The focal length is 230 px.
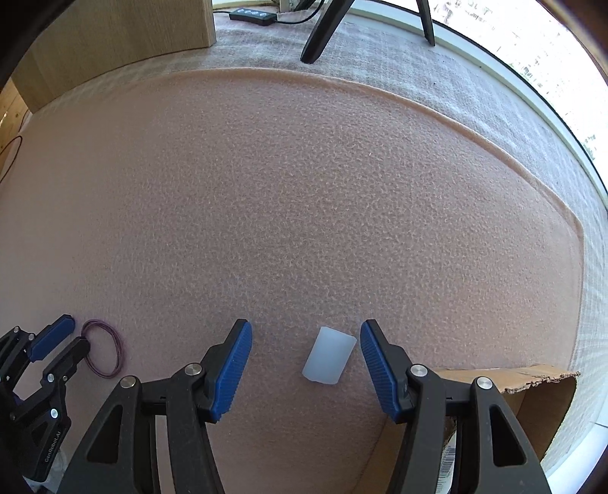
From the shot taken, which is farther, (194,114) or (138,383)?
(194,114)

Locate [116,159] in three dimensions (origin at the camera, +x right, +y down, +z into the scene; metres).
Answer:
(-0.158, -0.088, 0.133)

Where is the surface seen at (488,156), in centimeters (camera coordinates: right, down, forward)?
(16.6, -9.7, 14.8)

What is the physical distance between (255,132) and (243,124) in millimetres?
13

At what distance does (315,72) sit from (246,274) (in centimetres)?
17.1

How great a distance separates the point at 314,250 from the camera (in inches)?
5.23

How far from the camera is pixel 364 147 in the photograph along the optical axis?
14.0 cm

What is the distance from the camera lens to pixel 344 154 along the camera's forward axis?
139mm

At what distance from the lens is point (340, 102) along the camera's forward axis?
14.4 cm

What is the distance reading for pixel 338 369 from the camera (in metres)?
0.12

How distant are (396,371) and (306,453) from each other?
0.10 meters

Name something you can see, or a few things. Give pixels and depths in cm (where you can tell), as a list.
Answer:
- white block (329, 360): 12.5 cm
- cardboard box (532, 395)

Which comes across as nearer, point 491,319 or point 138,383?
point 138,383

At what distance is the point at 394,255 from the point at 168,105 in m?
0.21

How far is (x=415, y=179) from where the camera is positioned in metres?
0.14

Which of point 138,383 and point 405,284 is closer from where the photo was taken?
point 138,383

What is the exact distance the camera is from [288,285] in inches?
5.13

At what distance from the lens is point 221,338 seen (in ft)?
0.41
